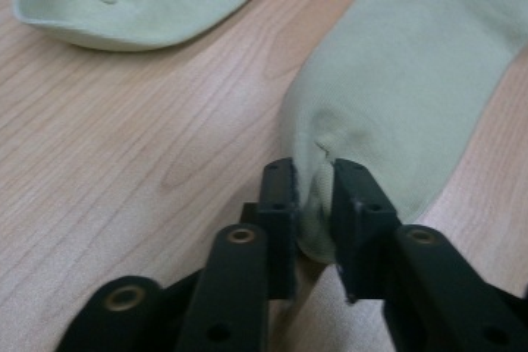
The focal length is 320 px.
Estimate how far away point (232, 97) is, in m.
0.125
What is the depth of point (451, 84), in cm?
13.6
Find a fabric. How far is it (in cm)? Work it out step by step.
Location: (389, 91)
Endpoints: (320, 45), (464, 148)
Span in the image = √((464 - 320)² + (148 - 45)²) = 177 px
Real span ≈ 7.2 cm
Depth = focal length × real span / span in the image = 320 × 7.2 / 177 = 13.0 cm
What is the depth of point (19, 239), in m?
0.099
